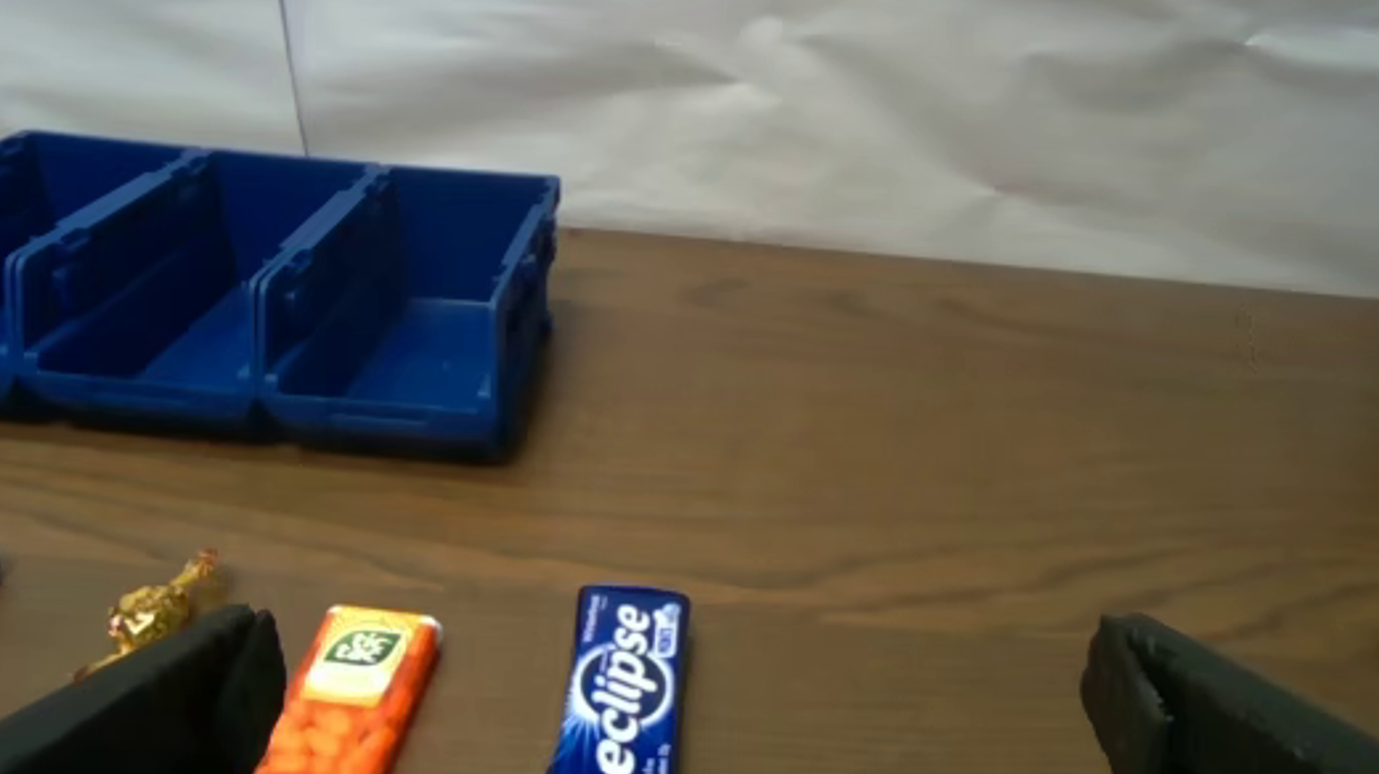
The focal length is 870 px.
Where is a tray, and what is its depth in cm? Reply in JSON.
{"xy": [221, 276], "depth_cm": 48.1}
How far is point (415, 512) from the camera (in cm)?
35.5
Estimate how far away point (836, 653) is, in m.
0.311
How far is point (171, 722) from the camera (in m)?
0.076
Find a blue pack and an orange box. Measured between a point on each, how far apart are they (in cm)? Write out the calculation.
Blue pack: pixel (619, 701), depth ≈ 26.1 cm
Orange box: pixel (346, 677), depth ≈ 26.4 cm
Offset across the image ≈ 8.4 cm
Depth offset = 26.4 − 26.1 = 0.3 cm
Straight-line distance = √(offset across the image² + depth offset²) = √(8.4² + 0.3²) = 8.4 cm
